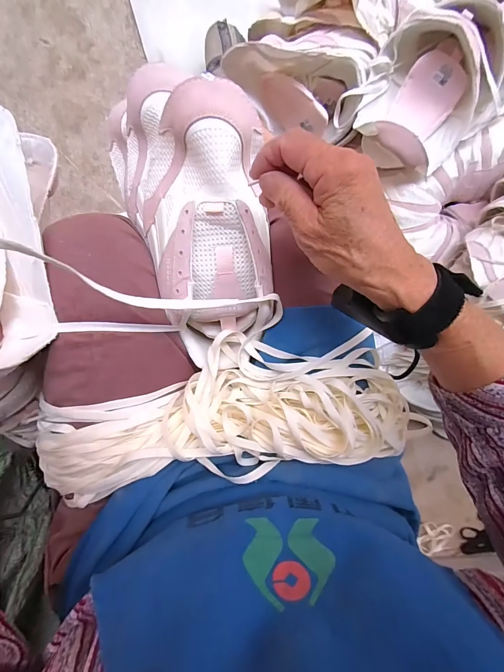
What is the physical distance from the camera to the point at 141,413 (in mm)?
315

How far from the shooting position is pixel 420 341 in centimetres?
21.9

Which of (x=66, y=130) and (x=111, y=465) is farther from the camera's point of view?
(x=66, y=130)

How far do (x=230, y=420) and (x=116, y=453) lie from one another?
0.11 metres

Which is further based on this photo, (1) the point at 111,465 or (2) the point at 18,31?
(2) the point at 18,31

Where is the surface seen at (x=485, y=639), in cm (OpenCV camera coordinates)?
(12.6, 16.3, 17.8)

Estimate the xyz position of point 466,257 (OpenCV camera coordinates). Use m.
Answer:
(0.347, -0.126, 0.533)

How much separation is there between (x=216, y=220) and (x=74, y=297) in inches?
5.41

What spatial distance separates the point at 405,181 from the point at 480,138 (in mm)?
163

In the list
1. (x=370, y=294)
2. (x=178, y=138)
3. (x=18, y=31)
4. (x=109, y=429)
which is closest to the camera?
(x=370, y=294)

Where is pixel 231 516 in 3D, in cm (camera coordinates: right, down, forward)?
(-1.6, 14.3, 26.1)

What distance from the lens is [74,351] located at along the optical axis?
0.932ft

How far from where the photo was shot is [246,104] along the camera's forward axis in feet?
0.87

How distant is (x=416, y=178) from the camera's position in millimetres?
597

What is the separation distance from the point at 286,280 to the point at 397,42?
1.495 ft

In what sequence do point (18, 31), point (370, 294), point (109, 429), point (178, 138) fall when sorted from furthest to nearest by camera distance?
point (18, 31)
point (109, 429)
point (178, 138)
point (370, 294)

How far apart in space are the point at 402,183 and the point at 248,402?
0.49 metres

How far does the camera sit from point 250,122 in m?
0.27

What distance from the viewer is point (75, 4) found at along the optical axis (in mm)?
619

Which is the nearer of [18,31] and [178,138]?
[178,138]

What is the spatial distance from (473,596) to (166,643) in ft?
0.68

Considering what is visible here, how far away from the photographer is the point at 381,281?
0.20 metres

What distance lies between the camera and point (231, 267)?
0.30 m
